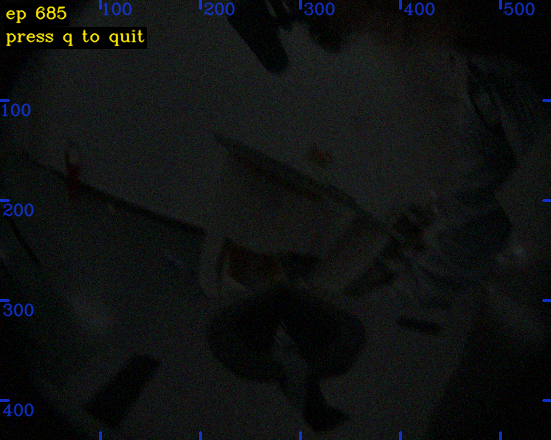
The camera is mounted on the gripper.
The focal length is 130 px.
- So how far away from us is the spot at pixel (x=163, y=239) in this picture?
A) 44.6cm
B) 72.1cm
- B)
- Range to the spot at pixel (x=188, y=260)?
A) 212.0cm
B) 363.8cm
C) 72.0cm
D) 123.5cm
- C)
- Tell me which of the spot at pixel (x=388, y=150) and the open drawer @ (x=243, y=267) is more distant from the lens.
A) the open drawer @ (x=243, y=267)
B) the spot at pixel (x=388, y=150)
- B)
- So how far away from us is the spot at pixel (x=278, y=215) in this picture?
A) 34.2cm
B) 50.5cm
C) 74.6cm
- A)
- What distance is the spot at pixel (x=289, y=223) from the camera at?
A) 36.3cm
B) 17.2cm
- A)
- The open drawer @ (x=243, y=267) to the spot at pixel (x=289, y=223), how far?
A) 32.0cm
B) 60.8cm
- A)
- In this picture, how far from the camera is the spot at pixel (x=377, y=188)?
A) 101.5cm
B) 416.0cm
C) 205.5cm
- A)
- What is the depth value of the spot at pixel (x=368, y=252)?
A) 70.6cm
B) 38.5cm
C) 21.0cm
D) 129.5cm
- A)
